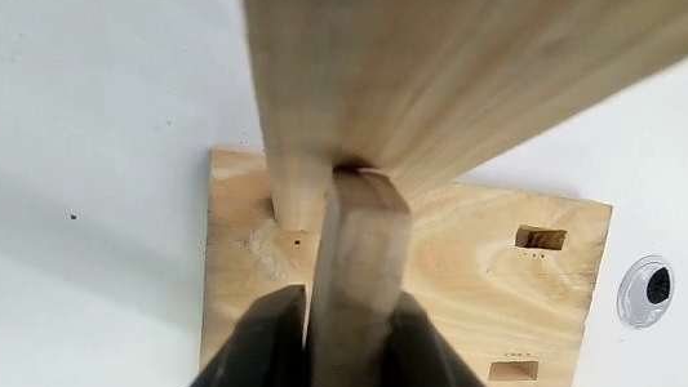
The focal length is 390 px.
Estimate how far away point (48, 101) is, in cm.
15.1
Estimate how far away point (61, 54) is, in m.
0.149
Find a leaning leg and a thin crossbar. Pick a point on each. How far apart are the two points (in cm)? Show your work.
Leaning leg: pixel (483, 26), depth ≈ 5.4 cm
Thin crossbar: pixel (350, 296), depth ≈ 6.6 cm
Offset in the image plane ≈ 4.3 cm
Depth offset = 6.6 - 5.4 = 1.2 cm
Distance = sqrt(offset in the image plane^2 + depth offset^2) = sqrt(4.3^2 + 1.2^2) = 4.5 cm
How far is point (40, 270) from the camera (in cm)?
16.3
